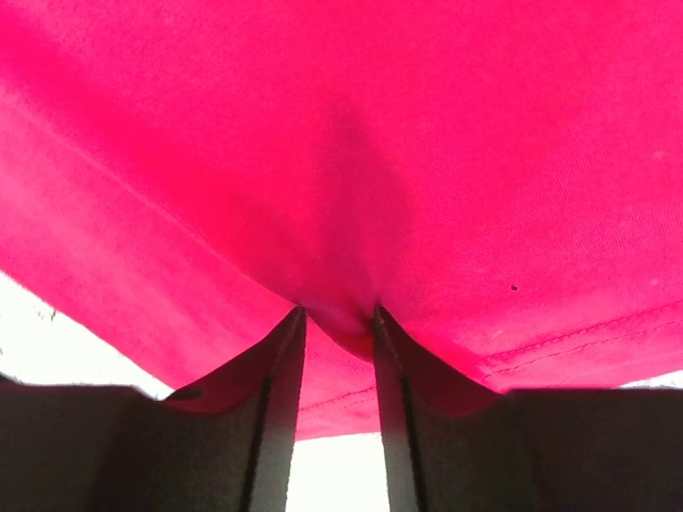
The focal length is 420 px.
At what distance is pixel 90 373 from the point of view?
0.215 m

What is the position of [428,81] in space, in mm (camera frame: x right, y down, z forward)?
(20, -41, 96)

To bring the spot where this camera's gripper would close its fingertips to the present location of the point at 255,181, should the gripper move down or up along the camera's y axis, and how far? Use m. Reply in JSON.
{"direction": "up", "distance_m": 0.042}

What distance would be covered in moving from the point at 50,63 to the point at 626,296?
0.568 feet

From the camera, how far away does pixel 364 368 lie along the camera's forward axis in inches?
6.53

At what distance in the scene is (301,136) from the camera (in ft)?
0.356

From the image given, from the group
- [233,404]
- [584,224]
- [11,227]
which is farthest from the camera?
[11,227]

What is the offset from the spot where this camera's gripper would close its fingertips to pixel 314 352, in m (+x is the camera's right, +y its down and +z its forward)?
(-0.009, 0.016, 0.014)

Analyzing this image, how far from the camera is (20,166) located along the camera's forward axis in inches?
5.00

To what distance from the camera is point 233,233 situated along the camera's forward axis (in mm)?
133

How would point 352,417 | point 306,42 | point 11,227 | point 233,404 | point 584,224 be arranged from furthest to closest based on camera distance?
1. point 352,417
2. point 11,227
3. point 584,224
4. point 306,42
5. point 233,404

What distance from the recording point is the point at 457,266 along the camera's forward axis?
0.128m

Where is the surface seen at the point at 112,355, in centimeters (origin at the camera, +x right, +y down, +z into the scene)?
(-11.0, 4.5, 19.9)

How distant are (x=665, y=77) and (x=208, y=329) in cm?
15.7

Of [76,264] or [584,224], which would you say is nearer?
[584,224]

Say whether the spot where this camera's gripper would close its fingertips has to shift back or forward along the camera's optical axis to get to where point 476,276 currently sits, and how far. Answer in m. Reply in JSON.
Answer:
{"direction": "back", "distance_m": 0.020}

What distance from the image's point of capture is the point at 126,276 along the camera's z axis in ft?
0.503

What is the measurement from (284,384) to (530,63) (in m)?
0.089

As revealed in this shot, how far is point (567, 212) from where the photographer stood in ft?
0.372

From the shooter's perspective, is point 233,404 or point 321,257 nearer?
point 233,404

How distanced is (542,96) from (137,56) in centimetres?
9.7

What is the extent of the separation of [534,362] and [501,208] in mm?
68

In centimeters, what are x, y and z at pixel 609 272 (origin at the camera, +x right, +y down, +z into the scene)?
(7.9, 0.3, 12.3)

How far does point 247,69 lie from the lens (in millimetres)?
100

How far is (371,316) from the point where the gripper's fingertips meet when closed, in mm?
12

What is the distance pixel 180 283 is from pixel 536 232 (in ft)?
0.390

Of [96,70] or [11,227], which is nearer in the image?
[96,70]
